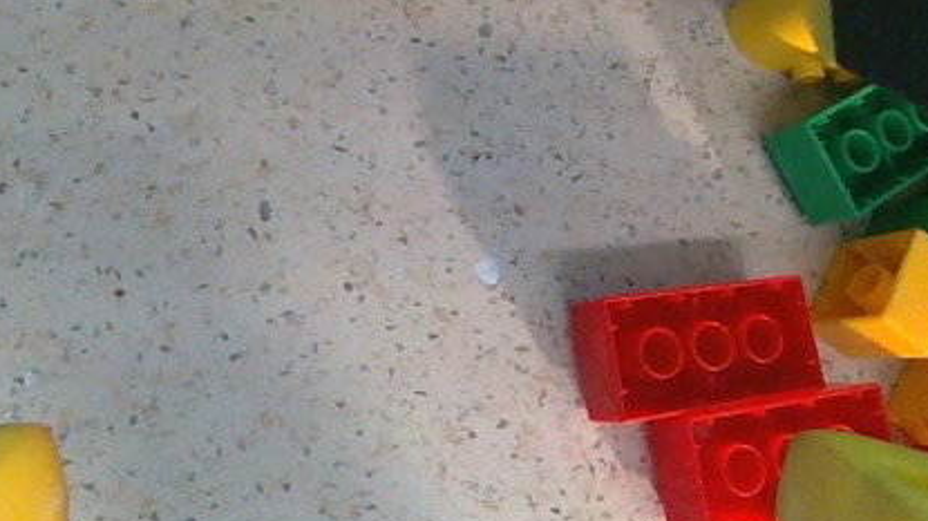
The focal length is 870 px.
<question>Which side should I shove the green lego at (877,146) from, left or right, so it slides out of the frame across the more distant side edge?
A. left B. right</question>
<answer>B</answer>
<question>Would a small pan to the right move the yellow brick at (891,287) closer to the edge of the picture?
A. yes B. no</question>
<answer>B</answer>
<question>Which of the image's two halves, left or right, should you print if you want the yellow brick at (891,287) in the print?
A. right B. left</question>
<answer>A</answer>
